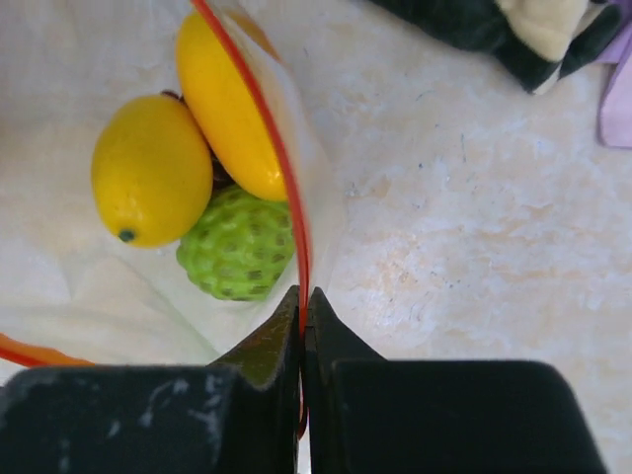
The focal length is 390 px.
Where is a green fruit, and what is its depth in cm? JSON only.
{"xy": [238, 249], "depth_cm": 22.2}
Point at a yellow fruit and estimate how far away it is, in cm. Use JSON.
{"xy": [152, 168], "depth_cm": 18.3}
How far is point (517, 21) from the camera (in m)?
0.259
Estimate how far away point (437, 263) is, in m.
0.338
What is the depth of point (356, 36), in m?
0.312
